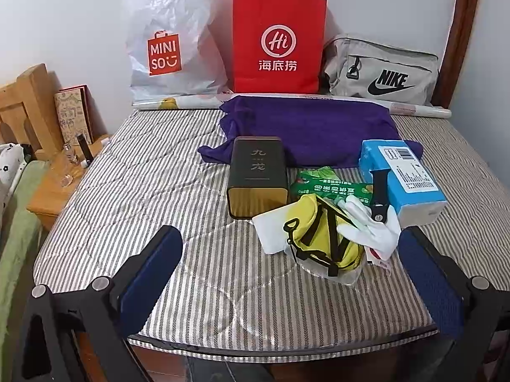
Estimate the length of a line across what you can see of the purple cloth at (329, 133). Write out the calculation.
Actual size ~ 36.6 cm
Edge pixels: (222, 129), (400, 137)
Apparent size = sqrt((400 - 222)**2 + (137 - 129)**2) = 178 px
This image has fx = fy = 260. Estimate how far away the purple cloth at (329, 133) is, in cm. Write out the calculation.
Depth = focal length * actual size / apparent size = 260 * 36.6 / 178 = 53.5 cm
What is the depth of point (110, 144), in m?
0.468
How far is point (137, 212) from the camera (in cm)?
34.0
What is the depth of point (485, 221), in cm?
36.9
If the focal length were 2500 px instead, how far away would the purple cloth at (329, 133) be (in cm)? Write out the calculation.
Depth = focal length * actual size / apparent size = 2500 * 36.6 / 178 = 514.0 cm
